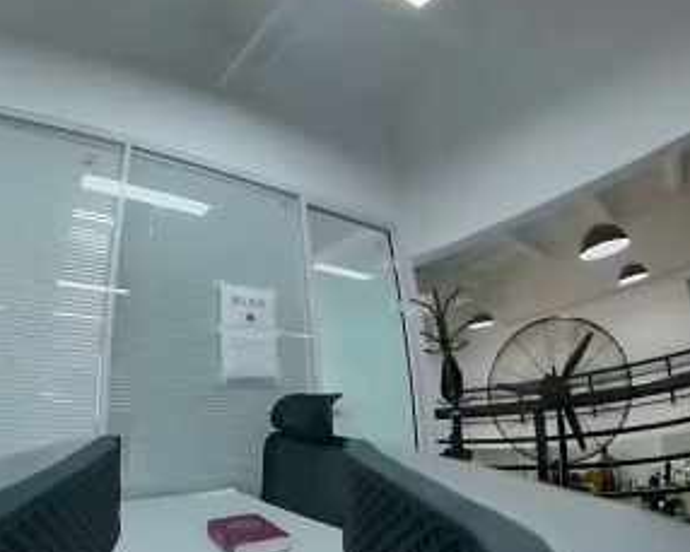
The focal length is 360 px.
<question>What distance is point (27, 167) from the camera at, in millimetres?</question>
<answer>1130 mm</answer>
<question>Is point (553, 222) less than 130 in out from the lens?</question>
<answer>nope</answer>
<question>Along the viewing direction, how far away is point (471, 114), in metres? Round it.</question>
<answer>2.69 m</answer>
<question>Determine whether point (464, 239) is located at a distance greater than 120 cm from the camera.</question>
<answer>yep</answer>
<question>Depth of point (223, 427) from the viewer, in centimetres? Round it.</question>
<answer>148 cm</answer>
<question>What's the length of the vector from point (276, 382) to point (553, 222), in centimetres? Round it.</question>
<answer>414 cm</answer>
